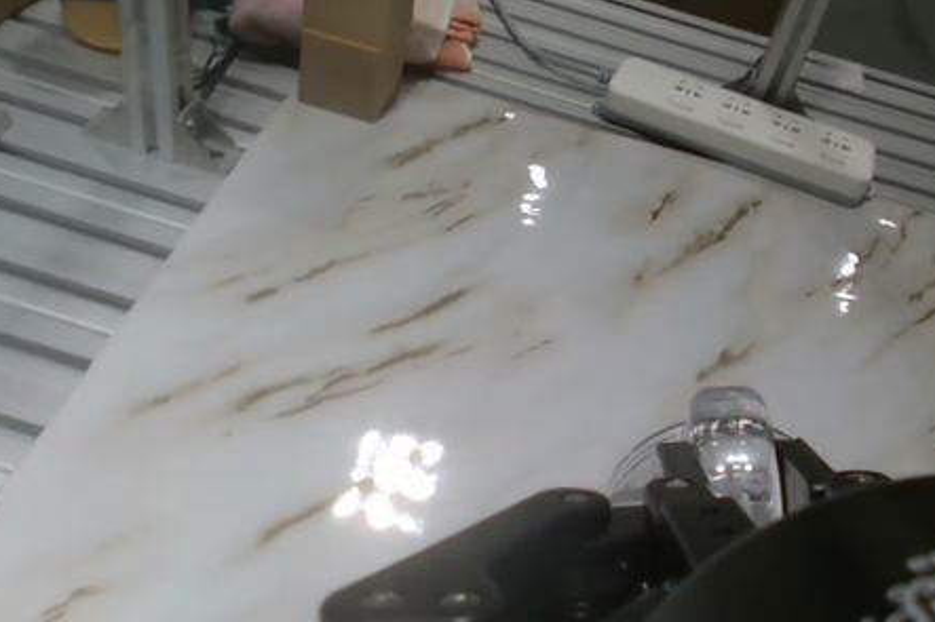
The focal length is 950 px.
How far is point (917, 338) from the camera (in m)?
0.649
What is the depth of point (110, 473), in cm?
44.7
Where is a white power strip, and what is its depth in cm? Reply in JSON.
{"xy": [668, 104], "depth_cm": 76.3}
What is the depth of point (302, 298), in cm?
55.6
